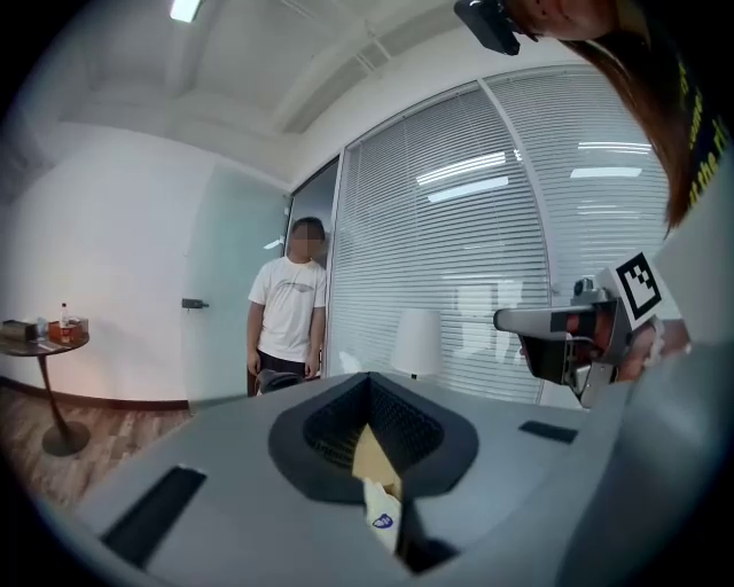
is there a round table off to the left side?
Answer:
Yes, there is.
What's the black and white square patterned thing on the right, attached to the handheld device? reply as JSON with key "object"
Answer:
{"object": "fiducial marker"}
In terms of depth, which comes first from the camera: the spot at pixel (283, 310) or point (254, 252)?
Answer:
The spot at pixel (283, 310).
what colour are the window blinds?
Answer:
Light grey
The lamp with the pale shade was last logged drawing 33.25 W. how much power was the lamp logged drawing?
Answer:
33.25 W
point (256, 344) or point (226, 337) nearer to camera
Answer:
Point (256, 344).
